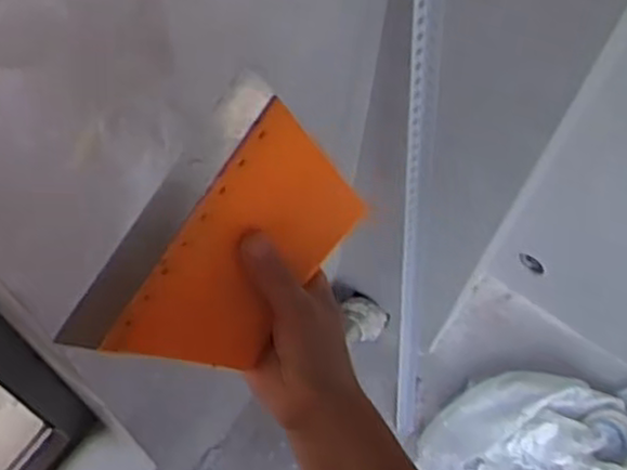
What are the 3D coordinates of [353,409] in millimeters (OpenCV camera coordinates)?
(24, 106, 495)

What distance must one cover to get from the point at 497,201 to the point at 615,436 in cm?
71.2

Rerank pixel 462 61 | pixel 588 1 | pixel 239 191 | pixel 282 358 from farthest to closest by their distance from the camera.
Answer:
pixel 462 61, pixel 588 1, pixel 282 358, pixel 239 191

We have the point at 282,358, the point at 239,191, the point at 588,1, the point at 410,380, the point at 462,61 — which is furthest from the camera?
the point at 410,380

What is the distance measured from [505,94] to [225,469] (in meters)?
0.909

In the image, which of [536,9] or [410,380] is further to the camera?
[410,380]

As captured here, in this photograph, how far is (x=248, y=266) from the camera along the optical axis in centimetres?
45.7

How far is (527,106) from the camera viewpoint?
855mm

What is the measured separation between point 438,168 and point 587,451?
749 millimetres

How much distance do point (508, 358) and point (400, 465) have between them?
1.304 m

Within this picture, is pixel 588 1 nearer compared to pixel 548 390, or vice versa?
pixel 588 1

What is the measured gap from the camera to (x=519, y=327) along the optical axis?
1686mm

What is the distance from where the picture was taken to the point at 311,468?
49.8 centimetres

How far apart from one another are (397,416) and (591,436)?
341 millimetres

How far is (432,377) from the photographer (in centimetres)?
149.0

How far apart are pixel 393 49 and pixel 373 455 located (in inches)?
22.02

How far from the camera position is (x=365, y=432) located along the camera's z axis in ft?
1.630

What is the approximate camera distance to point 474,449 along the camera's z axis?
146.1cm

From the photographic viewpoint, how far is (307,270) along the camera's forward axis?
1.573 feet

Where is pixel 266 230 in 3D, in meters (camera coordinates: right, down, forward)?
(-0.026, -0.003, 0.455)

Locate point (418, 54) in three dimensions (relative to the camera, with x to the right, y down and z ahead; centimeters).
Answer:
(10.5, -18.0, 82.0)

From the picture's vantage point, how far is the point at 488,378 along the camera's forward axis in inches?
61.00

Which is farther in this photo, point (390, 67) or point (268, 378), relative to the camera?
point (390, 67)
